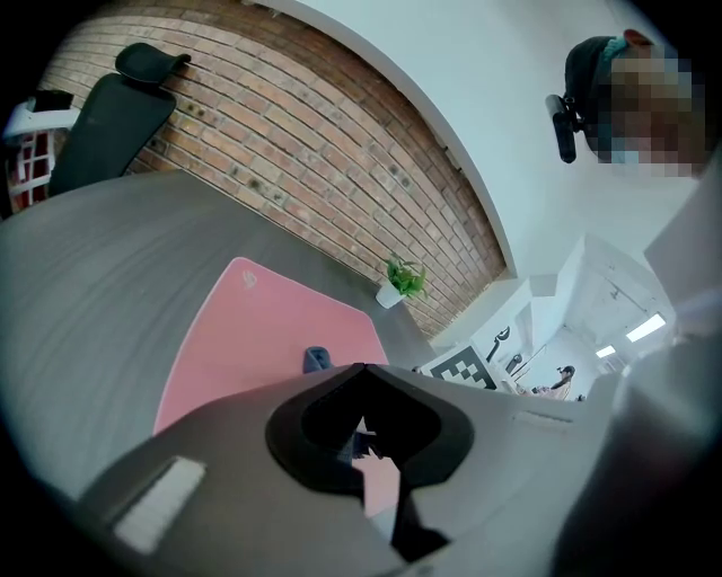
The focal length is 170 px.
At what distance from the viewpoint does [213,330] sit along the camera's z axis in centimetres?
18.4

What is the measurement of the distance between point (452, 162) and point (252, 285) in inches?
34.60

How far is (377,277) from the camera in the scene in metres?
0.853

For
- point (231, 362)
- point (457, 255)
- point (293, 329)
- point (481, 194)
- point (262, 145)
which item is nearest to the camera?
point (231, 362)

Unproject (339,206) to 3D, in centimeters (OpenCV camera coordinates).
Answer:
(-9.5, -30.2, 62.3)

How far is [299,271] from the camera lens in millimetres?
465

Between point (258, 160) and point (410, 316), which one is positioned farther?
point (410, 316)

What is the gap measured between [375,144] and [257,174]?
435 millimetres

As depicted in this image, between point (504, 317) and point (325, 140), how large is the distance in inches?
63.84

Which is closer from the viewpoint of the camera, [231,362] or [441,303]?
[231,362]

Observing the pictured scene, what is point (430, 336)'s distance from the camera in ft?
4.328

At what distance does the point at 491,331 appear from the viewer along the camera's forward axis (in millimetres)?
1181

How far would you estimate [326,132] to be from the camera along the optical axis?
0.463 meters

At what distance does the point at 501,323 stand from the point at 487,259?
1.986 feet

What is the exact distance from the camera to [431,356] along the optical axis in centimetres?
63.1

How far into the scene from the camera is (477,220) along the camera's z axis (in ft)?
2.661

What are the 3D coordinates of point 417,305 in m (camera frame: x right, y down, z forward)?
(0.350, 0.140, 1.058)

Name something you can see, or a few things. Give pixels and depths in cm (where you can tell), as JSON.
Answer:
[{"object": "brick wall", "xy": [282, 135], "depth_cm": 43.3}, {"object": "black chair", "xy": [106, 114]}, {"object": "cloth", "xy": [316, 358], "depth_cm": 25.0}]
